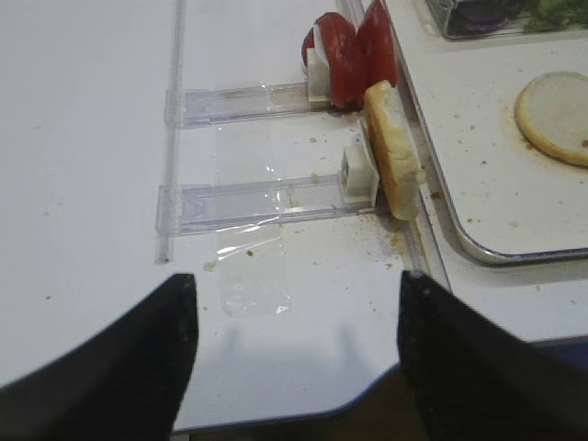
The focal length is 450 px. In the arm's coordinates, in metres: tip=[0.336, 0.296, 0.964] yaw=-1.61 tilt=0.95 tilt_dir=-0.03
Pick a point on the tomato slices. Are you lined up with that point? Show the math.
Tomato slices: pixel (354, 57)
Going straight down, the gripper lands at: (296, 405)
Error right in the image ~ 0.045 m
Error up in the image ~ 0.232 m
Image right, in the arm's axes = (cos(yaw), sin(yaw)) = (cos(-1.61), sin(-1.61)) = (-0.039, -0.999)
Image up, in the arm's axes = (-sin(yaw), cos(yaw)) = (0.999, -0.039)
Move = error right * image right + error up * image up = 0.045 * (-0.039, -0.999) + 0.232 * (0.999, -0.039) = (0.230, -0.054) m
Goal = tip + move = (0.336, 0.296) + (0.230, -0.054) = (0.566, 0.242) m
Distance to move = sqrt(0.230**2 + (-0.054)**2) = 0.236 m
Lined up (within 0.02 m)? 0.236 >= 0.02, so no
